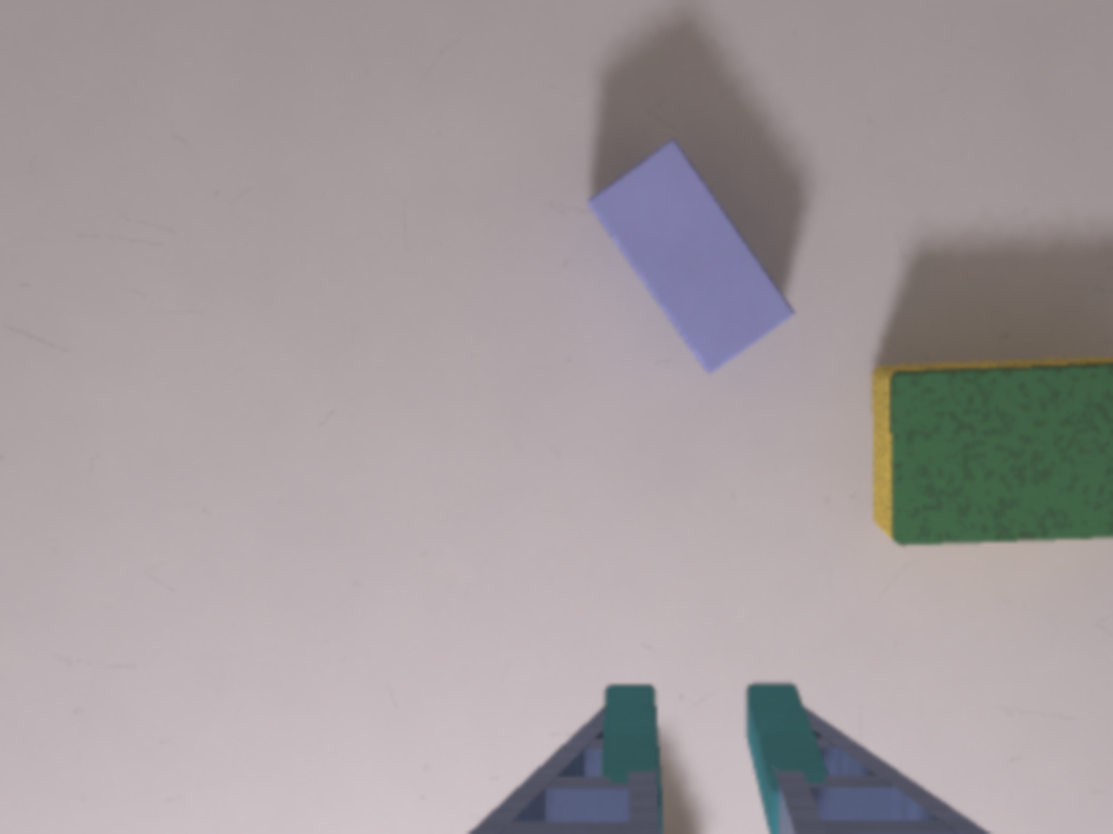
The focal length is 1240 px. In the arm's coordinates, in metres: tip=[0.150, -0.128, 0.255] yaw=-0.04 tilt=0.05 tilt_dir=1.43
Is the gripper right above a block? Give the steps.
Block: at (691, 257)
Where the gripper would land: (646, 435)
Gap right in the image: about 0.015 m
Gap up in the image: about 0.068 m
Image right, in the arm's axes = (cos(yaw), sin(yaw)) = (cos(-0.04), sin(-0.04)) = (0.999, -0.040)
Image up, in the arm's axes = (-sin(yaw), cos(yaw)) = (0.040, 0.999)
Move = gap right * image right + gap up * image up = 0.015 * (0.999, -0.040) + 0.068 * (0.040, 0.999) = (0.018, 0.067) m
Goal = tip + move = (0.150, -0.128) + (0.018, 0.067) = (0.168, -0.061) m
Distance to move = sqrt(0.018^2 + 0.067^2) = 0.069 m
Lined up (within 0.02 m)? 0.069 >= 0.02, so no
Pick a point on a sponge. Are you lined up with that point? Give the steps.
Sponge: at (1018, 451)
Where the gripper would land: (646, 435)
Gap right in the image: about 0.131 m
Gap up in the image: about -0.002 m
Image right, in the arm's axes = (cos(yaw), sin(yaw)) = (cos(-0.04), sin(-0.04)) = (0.999, -0.040)
Image up, in the arm's axes = (-sin(yaw), cos(yaw)) = (0.040, 0.999)
Move = gap right * image right + gap up * image up = 0.131 * (0.999, -0.040) + (-0.002) * (0.040, 0.999) = (0.131, -0.007) m
Goal = tip + move = (0.150, -0.128) + (0.131, -0.007) = (0.281, -0.135) m
Distance to move = sqrt(0.131^2 + (-0.007)^2) = 0.131 m
Lined up (within 0.02 m)? 0.131 >= 0.02, so no
